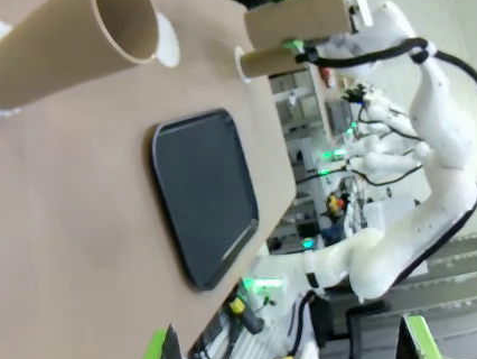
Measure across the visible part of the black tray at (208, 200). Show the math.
Actual size: about 26.4 cm
Edge pixels: (186, 119), (228, 269)
Apparent size = sqrt((228 - 186)^2 + (269 - 119)^2) = 156 px
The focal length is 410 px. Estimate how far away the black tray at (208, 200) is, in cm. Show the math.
Depth = focal length * actual size / apparent size = 410 * 26.4 / 156 = 69.4 cm
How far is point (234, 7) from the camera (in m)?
1.043
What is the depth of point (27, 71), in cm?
27.6
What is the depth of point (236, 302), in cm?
97.0
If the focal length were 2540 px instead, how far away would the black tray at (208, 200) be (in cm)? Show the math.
Depth = focal length * actual size / apparent size = 2540 * 26.4 / 156 = 429.8 cm
